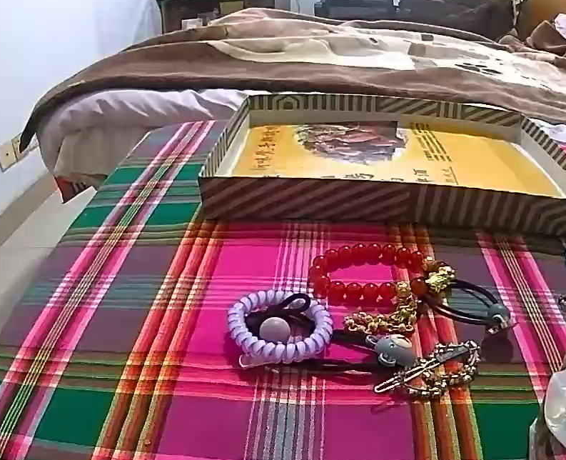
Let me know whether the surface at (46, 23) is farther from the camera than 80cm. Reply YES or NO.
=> YES
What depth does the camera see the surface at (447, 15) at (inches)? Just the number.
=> 87.6
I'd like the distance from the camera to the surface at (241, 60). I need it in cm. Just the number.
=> 100.0
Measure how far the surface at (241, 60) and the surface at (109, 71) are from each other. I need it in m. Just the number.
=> 0.311
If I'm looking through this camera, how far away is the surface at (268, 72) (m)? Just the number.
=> 0.897
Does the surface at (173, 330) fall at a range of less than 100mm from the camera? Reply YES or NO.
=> NO
